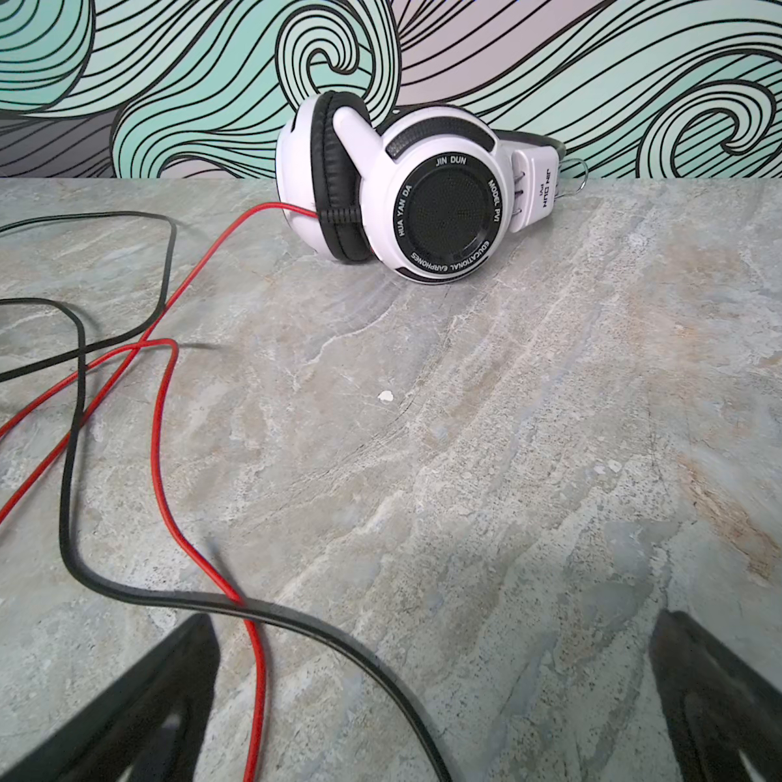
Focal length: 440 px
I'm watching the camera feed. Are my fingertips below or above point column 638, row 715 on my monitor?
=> In the photo, the fingertips are above point column 638, row 715.
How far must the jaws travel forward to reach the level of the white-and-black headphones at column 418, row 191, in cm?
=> 20.5 cm more.
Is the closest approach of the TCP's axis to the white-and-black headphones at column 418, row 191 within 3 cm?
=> No
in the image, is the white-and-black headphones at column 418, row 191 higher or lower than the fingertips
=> The white-and-black headphones at column 418, row 191 is higher in the image.
